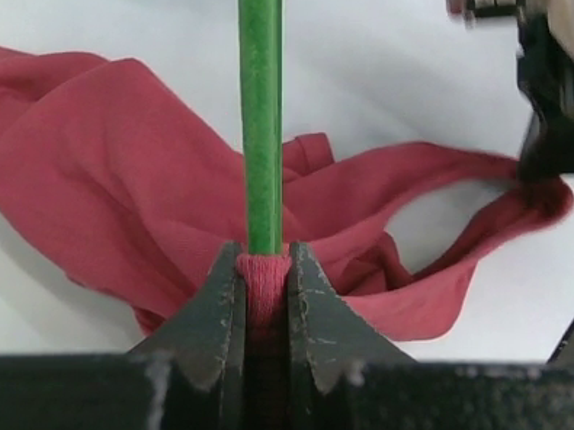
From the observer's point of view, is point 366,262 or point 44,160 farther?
point 366,262

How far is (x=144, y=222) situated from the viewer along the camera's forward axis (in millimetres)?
313

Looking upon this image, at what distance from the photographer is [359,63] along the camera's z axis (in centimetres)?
41.2

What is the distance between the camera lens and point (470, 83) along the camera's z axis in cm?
41.5

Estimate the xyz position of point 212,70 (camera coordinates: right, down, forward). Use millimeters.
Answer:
(-53, -104, 401)

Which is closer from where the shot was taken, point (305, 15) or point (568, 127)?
point (568, 127)

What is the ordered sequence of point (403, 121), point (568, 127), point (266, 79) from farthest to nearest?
1. point (403, 121)
2. point (568, 127)
3. point (266, 79)

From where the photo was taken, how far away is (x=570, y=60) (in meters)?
0.25

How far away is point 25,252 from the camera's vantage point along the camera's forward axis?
0.35 m

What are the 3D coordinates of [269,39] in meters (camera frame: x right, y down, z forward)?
(-0.003, -0.033, 0.107)

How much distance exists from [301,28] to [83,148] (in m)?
0.19

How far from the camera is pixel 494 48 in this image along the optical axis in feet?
1.39

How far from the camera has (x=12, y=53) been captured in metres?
0.38

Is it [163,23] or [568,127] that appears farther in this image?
[163,23]

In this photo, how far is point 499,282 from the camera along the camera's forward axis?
37.6 cm

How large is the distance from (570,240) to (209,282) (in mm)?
346

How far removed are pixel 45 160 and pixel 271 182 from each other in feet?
0.78

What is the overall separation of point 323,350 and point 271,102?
5.0cm

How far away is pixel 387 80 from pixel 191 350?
360 mm

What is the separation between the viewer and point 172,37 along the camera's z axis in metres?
0.41

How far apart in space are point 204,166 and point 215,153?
1.2 centimetres

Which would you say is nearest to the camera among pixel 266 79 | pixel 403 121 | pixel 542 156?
pixel 266 79

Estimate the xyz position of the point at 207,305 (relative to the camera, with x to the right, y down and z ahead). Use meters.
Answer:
(-0.014, 0.016, 0.101)
